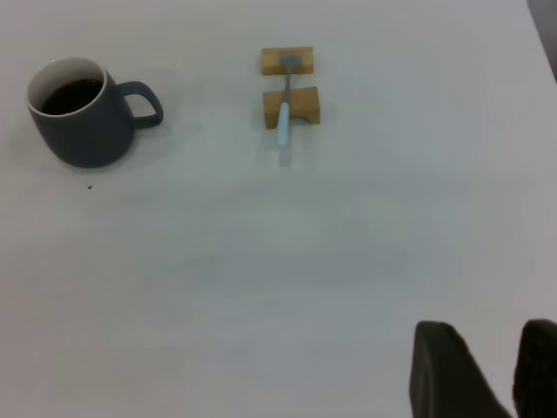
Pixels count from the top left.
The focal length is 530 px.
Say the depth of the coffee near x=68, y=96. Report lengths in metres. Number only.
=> 0.545
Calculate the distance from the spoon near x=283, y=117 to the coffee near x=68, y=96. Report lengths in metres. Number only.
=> 0.220
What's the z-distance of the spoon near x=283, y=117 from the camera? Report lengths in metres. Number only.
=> 0.548
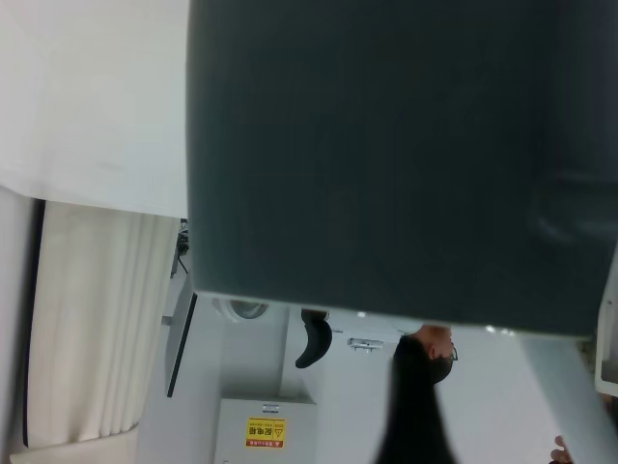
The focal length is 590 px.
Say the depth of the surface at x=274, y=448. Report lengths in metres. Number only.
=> 3.580
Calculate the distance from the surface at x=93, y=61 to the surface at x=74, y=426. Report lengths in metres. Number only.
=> 0.746
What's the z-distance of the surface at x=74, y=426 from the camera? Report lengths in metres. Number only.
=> 0.866
